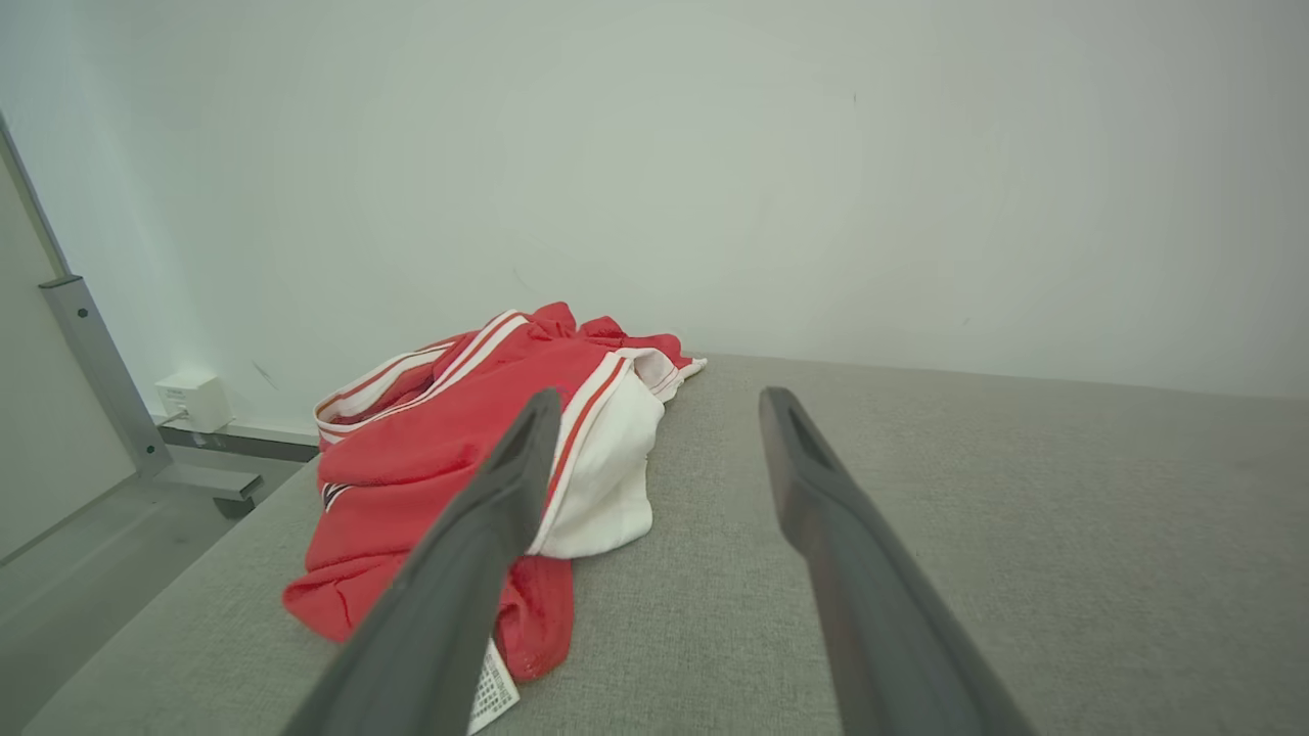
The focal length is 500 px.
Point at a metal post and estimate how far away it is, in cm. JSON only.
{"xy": [101, 377], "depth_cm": 65.0}
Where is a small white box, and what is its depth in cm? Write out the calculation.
Pixel: (193, 402)
Endpoints: (164, 408), (226, 396)
Apparent span = √((226 - 164)² + (408 - 396)²) = 63 px
Actual span ≈ 9.7 cm
Distance = focal length × actual span / apparent span = 500 × 9.7 / 63 = 77.0 cm
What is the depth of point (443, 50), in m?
0.568
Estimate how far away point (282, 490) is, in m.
0.337
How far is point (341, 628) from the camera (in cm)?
20.6
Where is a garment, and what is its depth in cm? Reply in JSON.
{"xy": [441, 461], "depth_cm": 23.2}
